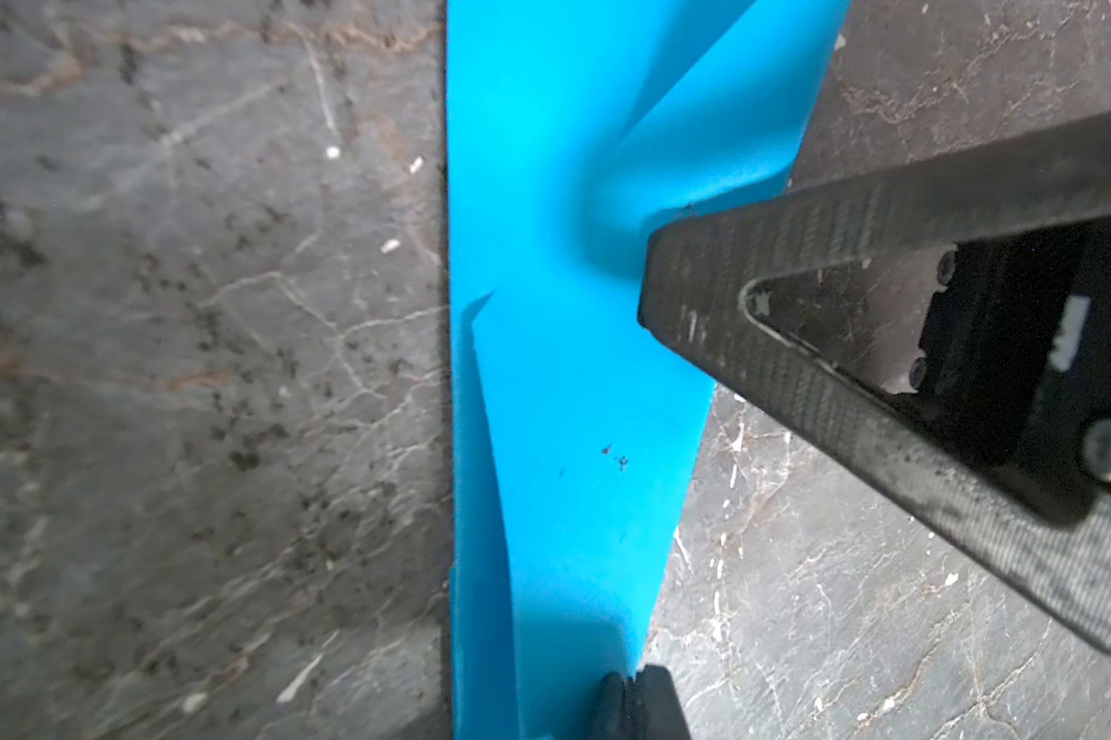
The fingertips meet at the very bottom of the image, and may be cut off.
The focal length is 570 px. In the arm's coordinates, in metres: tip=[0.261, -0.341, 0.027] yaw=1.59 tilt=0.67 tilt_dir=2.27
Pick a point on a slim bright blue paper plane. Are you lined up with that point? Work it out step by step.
Slim bright blue paper plane: pixel (632, 60)
Going straight down, the gripper lands at: (594, 678)
Gap right in the picture ≈ 0.006 m
Gap up in the picture ≈ 0.104 m
Picture right, in the arm's axes = (cos(yaw), sin(yaw)) = (cos(1.59), sin(1.59)) = (-0.019, 1.000)
Picture up, in the arm's axes = (-sin(yaw), cos(yaw)) = (-1.000, -0.019)
Move = gap right * picture right + gap up * picture up = 0.006 * (-0.019, 1.000) + 0.104 * (-1.000, -0.019) = (-0.104, 0.004) m
New position = tip + move = (0.261, -0.341) + (-0.104, 0.004) = (0.157, -0.337) m
Distance to move = sqrt((-0.104)^2 + 0.004^2) = 0.104 m
Lined up (within 0.02 m)? 0.104 >= 0.02, so no
